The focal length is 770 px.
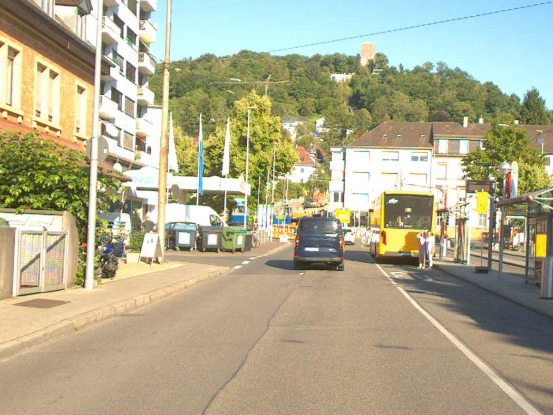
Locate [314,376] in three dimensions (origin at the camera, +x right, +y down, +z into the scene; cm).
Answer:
(41, 176, 836)

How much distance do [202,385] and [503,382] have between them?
10.5ft

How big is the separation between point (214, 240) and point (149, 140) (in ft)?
111

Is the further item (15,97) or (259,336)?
(15,97)

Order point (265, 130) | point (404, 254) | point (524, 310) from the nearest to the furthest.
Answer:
point (524, 310), point (404, 254), point (265, 130)

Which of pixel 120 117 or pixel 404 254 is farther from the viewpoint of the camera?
pixel 120 117

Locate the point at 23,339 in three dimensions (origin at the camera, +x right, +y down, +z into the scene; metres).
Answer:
(-3.44, 1.72, 10.83)

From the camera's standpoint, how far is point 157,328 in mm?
12828

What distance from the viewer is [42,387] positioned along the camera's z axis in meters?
7.92

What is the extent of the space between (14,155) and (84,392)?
37.8ft

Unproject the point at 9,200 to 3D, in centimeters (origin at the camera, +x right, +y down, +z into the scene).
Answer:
(-588, -14, 1769)

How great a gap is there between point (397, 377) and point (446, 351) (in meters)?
2.10

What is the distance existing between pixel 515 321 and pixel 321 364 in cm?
659

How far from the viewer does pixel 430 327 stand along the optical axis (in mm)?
12850

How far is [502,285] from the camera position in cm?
2230

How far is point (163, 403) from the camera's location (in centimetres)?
705

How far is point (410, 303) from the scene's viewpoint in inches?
670

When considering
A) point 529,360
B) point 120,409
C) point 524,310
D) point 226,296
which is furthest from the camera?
point 226,296

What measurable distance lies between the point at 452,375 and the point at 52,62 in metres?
22.9

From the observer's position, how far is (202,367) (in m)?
8.95

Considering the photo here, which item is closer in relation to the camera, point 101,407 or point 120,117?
point 101,407

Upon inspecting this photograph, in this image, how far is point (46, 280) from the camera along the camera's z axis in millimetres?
16236

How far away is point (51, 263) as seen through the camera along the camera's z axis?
17040 millimetres
